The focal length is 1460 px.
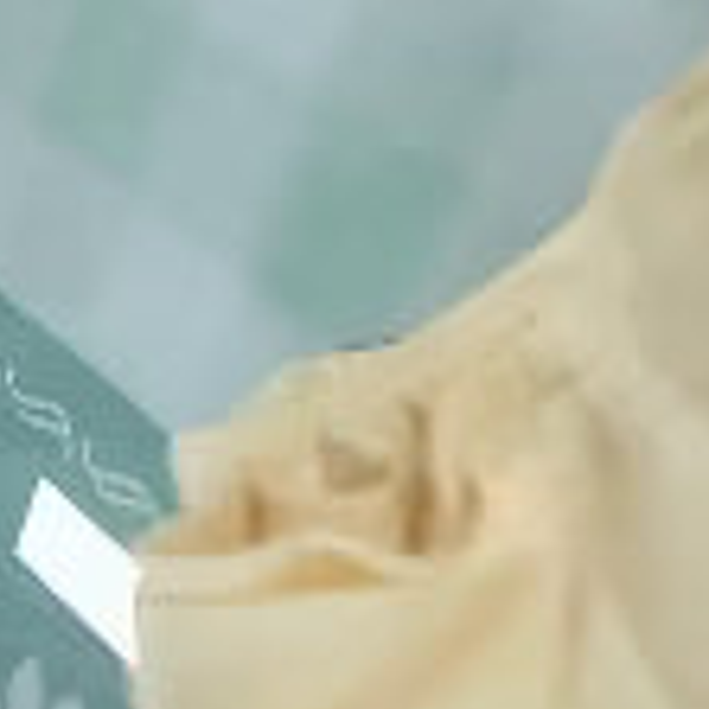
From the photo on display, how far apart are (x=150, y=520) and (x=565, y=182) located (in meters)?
0.125

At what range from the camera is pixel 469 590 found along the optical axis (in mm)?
266

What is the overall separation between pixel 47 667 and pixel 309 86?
0.157m

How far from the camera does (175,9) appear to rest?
1.034ft

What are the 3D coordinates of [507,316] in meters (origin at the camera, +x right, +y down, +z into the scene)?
(0.026, -0.006, 0.262)

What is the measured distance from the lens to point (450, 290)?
0.891 feet

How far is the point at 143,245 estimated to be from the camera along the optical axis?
323 mm

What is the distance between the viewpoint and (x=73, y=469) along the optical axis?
0.342m

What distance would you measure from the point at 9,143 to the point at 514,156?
14.2 cm

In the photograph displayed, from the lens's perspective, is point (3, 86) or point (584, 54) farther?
point (3, 86)

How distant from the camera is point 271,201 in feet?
0.979

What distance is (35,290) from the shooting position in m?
0.349

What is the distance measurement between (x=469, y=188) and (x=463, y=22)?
2.9 centimetres

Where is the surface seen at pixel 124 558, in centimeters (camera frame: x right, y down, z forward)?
(-5.3, 4.7, 33.3)

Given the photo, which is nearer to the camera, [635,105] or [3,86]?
[635,105]

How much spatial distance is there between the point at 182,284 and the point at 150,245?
1.3 centimetres

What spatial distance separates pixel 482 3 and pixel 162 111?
0.262ft

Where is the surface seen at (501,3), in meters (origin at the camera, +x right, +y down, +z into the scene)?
(0.024, -0.059, 0.264)

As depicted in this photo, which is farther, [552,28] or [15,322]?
[15,322]

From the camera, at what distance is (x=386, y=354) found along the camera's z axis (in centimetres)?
27.8

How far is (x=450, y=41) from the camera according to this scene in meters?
0.271
